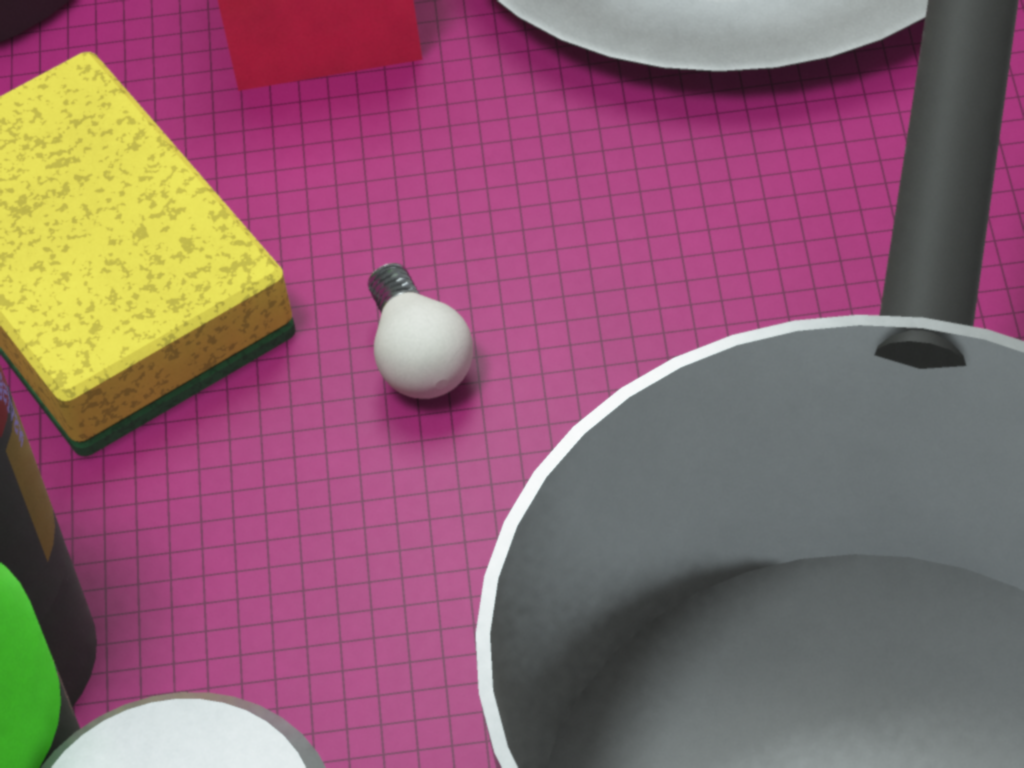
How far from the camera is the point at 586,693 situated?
72.0 cm

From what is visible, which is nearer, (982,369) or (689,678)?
(982,369)

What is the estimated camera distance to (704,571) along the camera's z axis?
730 millimetres

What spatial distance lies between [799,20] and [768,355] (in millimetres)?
197

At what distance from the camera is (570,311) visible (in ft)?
2.619

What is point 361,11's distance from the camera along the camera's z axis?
841mm

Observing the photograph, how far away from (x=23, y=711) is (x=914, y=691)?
23.8 cm

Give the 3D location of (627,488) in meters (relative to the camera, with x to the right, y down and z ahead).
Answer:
(0.027, 0.025, 0.684)

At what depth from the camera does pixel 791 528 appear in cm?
72.8

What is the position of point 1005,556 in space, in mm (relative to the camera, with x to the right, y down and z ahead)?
(122, 43, 721)

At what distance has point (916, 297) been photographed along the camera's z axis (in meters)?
0.670

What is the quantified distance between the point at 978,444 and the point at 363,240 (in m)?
0.207

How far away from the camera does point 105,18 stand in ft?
2.891

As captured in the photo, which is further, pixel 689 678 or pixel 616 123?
pixel 616 123

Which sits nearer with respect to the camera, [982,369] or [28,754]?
[28,754]

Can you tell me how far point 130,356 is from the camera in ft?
2.513

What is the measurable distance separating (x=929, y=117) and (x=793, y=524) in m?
0.108

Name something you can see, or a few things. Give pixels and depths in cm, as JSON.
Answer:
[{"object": "sponge", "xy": [119, 261], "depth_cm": 78.5}]
